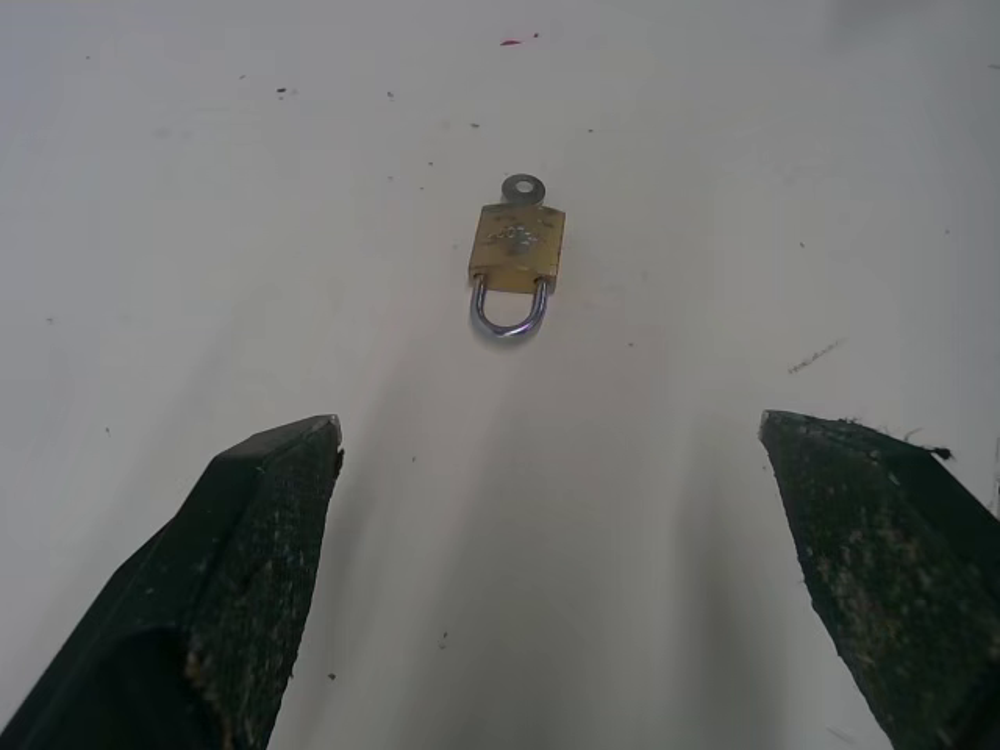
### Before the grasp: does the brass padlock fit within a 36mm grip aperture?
Yes.

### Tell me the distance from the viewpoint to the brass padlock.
About 167mm.

